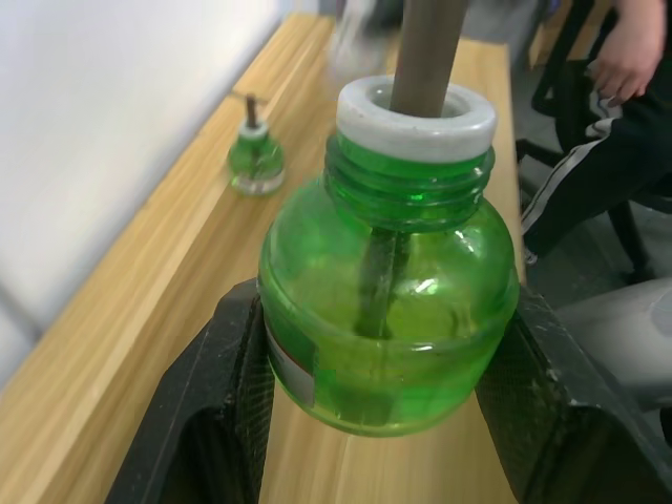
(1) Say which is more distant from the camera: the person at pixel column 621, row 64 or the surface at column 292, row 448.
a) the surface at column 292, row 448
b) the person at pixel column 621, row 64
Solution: b) the person at pixel column 621, row 64
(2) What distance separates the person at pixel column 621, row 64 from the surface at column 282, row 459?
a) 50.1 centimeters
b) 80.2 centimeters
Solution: b) 80.2 centimeters
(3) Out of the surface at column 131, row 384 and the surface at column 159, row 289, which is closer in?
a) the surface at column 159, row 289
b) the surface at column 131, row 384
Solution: b) the surface at column 131, row 384
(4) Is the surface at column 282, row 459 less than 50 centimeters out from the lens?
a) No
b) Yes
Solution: b) Yes
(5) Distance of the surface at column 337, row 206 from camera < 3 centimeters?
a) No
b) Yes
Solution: a) No
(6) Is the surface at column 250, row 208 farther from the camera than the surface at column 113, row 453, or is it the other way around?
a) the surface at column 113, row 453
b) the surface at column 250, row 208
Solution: b) the surface at column 250, row 208
